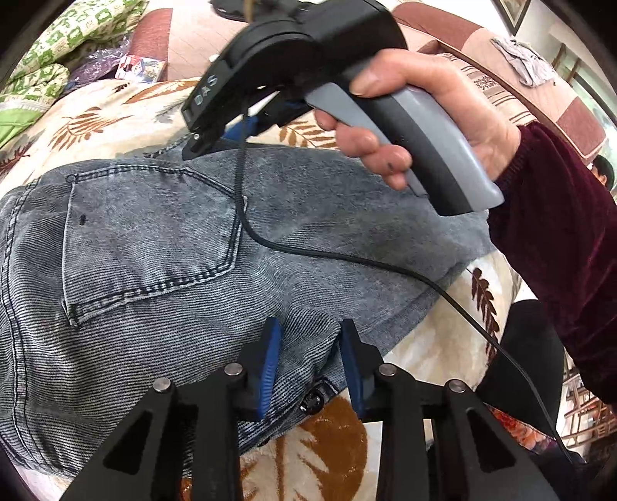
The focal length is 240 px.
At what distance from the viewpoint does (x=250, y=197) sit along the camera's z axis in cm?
16.5

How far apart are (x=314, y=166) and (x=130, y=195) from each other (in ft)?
0.51

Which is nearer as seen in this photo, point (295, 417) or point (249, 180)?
point (295, 417)

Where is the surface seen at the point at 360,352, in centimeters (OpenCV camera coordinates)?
(2.1, 3.4, 8.8)

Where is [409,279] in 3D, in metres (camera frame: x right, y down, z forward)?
(0.077, 0.011, 0.169)

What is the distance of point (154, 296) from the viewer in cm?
9.8

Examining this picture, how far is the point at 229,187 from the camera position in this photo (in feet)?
0.53

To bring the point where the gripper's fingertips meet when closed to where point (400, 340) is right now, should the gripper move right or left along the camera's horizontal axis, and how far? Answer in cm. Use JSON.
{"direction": "right", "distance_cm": 6.3}

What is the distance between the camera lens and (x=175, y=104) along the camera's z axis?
0.26 meters

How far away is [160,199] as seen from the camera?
0.424ft

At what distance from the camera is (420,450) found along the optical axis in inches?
1.51

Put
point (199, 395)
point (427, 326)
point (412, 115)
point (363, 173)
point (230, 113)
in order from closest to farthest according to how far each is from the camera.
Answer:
point (199, 395) < point (412, 115) < point (230, 113) < point (427, 326) < point (363, 173)

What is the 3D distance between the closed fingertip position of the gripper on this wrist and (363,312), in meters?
0.04

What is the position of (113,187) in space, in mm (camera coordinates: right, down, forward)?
(-126, -51, 109)

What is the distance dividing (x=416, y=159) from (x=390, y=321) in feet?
0.33

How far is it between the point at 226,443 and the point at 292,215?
15.1 centimetres

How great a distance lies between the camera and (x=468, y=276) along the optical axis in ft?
0.72

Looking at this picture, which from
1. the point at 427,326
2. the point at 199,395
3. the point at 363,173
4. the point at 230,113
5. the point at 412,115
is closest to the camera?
the point at 199,395

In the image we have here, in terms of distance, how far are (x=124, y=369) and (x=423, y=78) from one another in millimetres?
190

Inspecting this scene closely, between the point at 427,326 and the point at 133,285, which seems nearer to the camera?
the point at 133,285

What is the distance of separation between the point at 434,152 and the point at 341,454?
17.0 centimetres

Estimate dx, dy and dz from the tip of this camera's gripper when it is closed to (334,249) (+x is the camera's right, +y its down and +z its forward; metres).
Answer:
(0.019, -0.046, 0.033)

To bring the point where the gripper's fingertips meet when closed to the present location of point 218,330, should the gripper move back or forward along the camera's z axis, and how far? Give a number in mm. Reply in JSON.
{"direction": "back", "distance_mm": 24}

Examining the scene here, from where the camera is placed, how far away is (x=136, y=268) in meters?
0.10

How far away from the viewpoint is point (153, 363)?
0.08 m

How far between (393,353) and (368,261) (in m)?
0.07
